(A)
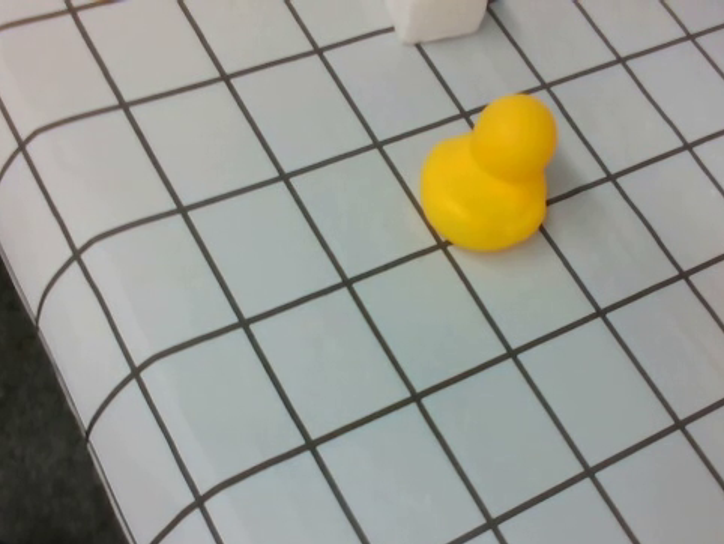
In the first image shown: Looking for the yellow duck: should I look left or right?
Right
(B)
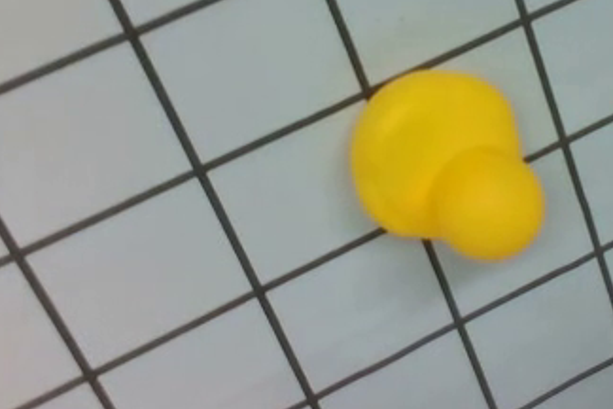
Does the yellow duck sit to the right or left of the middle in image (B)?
Right
